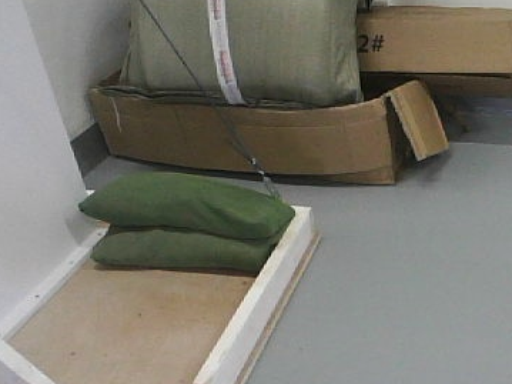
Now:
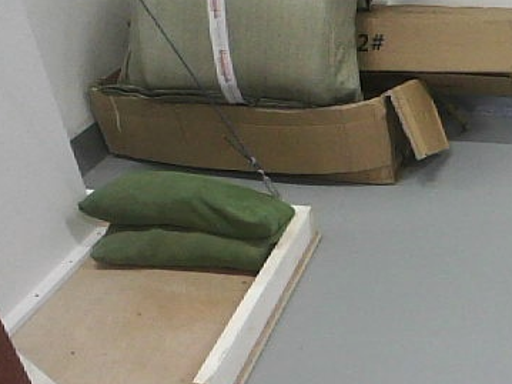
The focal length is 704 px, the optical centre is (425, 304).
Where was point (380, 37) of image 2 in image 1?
[380, 38]
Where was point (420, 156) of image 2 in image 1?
[420, 157]
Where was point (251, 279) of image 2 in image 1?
[251, 279]
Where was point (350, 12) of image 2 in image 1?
[350, 12]
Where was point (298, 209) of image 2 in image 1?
[299, 209]
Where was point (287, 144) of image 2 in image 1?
[287, 145]
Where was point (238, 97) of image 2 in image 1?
[239, 98]
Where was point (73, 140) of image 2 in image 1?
[73, 141]
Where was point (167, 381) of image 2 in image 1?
[167, 382]
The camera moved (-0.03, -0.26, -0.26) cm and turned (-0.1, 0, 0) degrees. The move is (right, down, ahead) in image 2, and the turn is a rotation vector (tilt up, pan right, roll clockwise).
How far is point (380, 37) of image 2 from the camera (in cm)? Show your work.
Match in image 1: (380, 38)
Lens distortion: small
Without the rotation = (380, 38) rotated by (0.1, 0, 0) degrees = (380, 37)
Parallax in x = 380 − 380 = 0 px, too small to triangulate
Depth by eye ≈ 211.4 cm
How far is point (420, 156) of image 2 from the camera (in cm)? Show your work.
Match in image 1: (420, 157)
Lens distortion: small
Without the rotation = (420, 157) rotated by (0.1, 0, 0) degrees = (420, 156)
Parallax in x = 420 − 420 = 0 px, too small to triangulate
Depth by eye ≈ 200.6 cm
